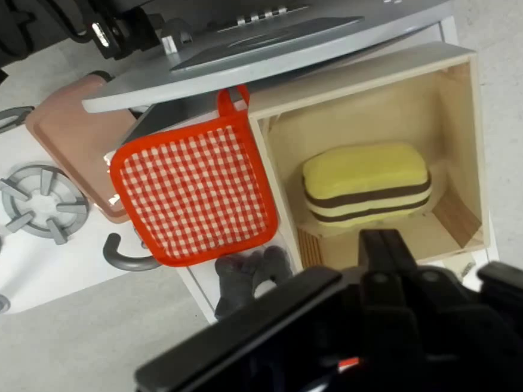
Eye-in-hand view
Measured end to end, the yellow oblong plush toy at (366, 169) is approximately 8.4 centimeters.
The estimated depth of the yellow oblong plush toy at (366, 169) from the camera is 29.4 centimeters.
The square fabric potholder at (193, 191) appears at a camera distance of 32.6 centimeters.
